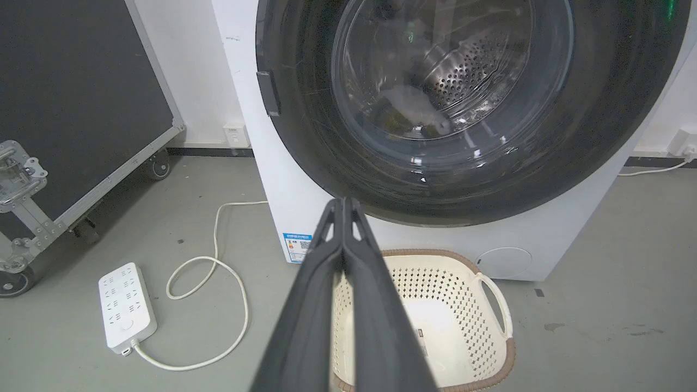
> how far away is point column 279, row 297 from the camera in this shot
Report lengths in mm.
I'd estimate 648 millimeters.
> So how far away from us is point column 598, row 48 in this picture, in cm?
Approximately 29.5 centimeters.
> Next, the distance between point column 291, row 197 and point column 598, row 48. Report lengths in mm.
Estimated: 513 millimeters.
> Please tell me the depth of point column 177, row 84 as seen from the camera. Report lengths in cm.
Approximately 102.6 centimeters.
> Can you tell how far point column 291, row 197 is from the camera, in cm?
Roughly 54.3 centimeters.
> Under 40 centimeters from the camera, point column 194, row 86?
no
